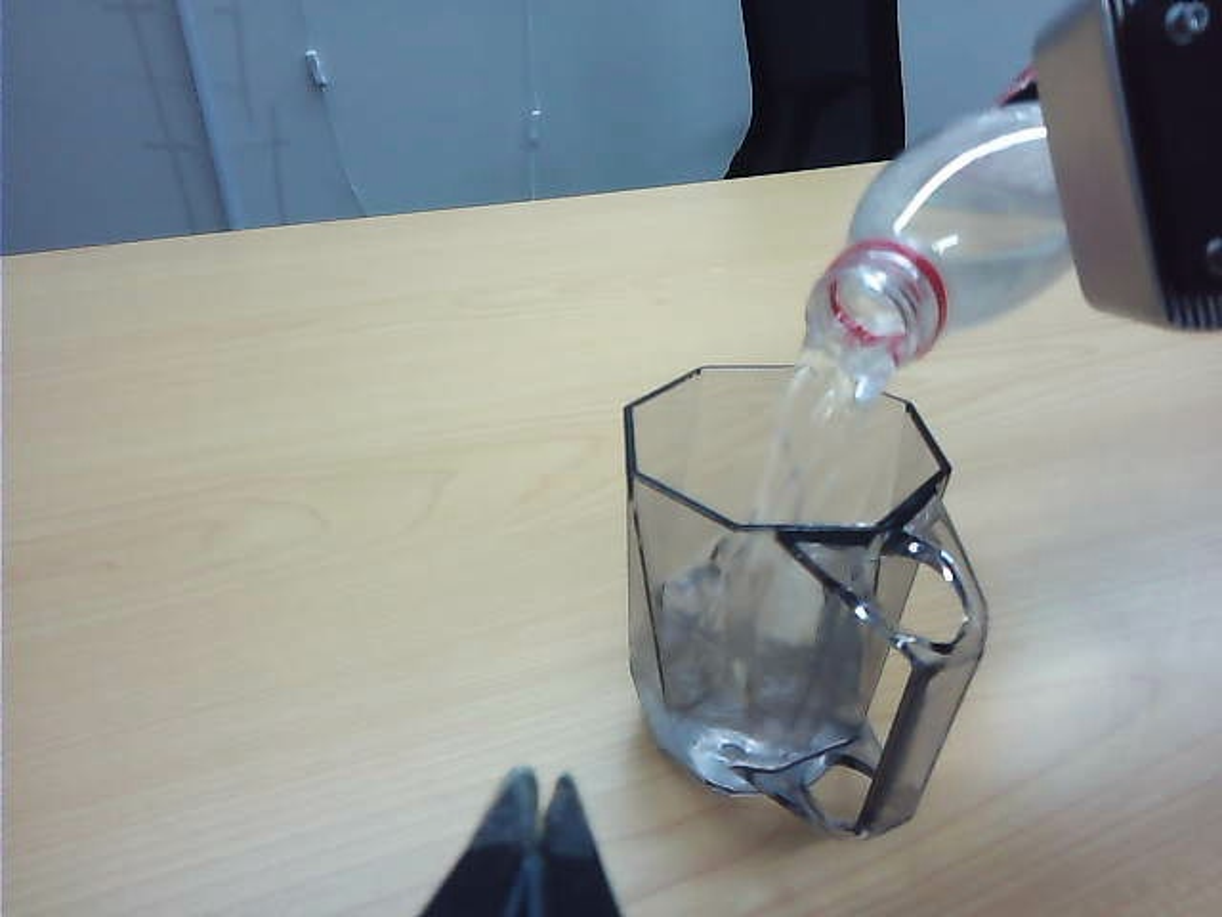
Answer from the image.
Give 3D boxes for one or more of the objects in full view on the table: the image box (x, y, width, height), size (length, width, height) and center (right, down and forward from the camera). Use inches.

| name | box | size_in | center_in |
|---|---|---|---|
| clear plastic mug | [624, 367, 363, 470] | [3.5, 3.3, 4.0] | [1.7, 1.7, 9.2] |

